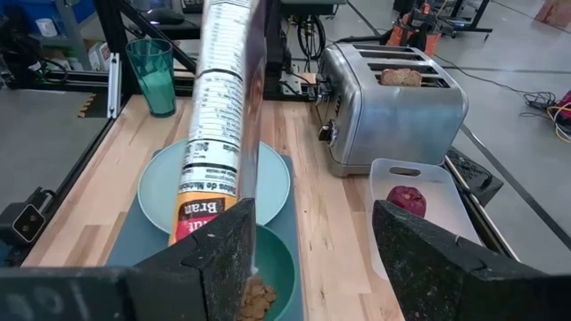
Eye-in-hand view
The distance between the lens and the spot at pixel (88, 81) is 77 centimeters.
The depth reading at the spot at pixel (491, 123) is 274 centimeters.
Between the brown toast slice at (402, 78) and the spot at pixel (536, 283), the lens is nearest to the spot at pixel (536, 283).
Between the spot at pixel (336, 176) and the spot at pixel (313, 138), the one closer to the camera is the spot at pixel (336, 176).
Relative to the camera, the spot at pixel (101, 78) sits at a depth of 78 centimeters.
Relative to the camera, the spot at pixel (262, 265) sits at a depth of 41 centimeters.
